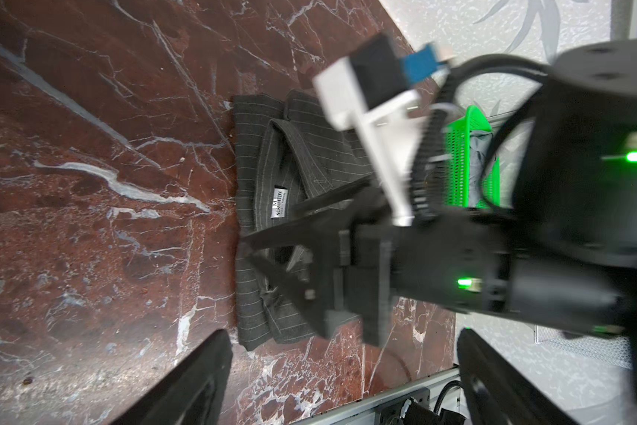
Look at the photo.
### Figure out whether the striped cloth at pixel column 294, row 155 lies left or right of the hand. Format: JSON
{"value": "left"}

